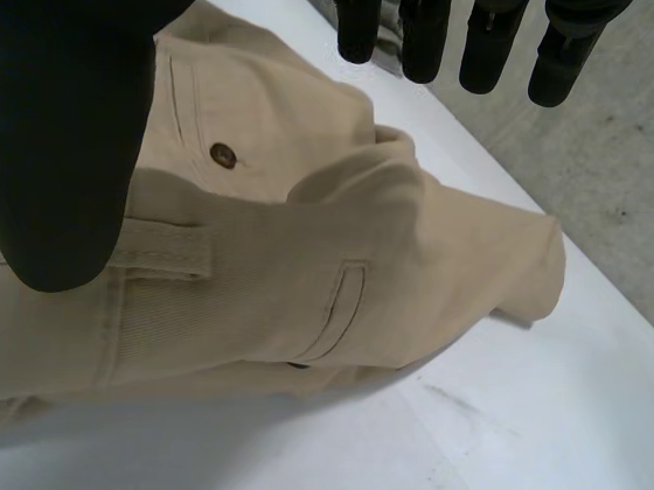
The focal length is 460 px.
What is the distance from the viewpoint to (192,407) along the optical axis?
0.636 ft

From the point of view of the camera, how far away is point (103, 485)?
0.159 meters

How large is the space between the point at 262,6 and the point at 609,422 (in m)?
0.578

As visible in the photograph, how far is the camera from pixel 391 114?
1.892ft

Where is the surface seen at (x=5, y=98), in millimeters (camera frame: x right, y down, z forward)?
(-45, -21, 65)

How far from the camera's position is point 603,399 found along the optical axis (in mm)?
399

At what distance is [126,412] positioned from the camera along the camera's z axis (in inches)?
7.08

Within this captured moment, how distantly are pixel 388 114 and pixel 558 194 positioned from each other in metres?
0.317

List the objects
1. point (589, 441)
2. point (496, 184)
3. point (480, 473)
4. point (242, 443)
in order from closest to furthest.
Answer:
point (242, 443)
point (480, 473)
point (589, 441)
point (496, 184)

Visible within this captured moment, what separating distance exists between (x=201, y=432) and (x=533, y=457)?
8.70 inches

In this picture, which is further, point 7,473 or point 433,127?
point 433,127

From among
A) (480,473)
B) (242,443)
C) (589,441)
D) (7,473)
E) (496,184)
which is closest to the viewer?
(7,473)

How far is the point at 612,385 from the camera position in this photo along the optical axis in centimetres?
42.9

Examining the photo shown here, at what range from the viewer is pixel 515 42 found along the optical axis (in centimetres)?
69.6

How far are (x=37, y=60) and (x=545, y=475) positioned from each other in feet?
1.103

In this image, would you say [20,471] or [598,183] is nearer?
[20,471]

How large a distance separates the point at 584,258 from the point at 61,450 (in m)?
0.690

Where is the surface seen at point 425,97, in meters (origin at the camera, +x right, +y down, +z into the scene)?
(0.162, -0.243, 0.751)

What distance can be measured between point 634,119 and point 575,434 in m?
0.483

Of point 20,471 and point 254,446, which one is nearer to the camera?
point 20,471

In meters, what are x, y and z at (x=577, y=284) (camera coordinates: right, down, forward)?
(0.312, 0.049, 0.564)

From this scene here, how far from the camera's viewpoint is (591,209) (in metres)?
0.668

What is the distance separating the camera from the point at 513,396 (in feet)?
1.068
